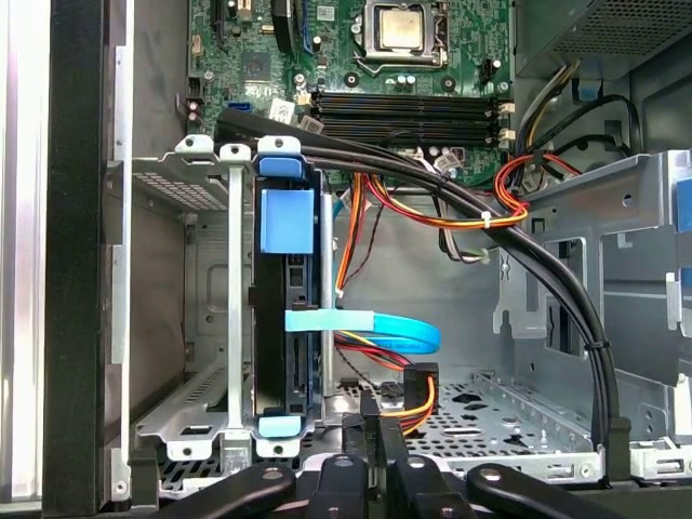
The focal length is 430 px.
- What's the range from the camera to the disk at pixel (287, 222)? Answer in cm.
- 17.4 cm
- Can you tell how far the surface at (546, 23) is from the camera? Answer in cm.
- 29.8 cm
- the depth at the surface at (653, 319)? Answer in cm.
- 19.6 cm
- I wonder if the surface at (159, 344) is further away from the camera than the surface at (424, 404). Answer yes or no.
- Yes
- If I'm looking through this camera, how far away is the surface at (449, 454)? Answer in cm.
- 19.7 cm
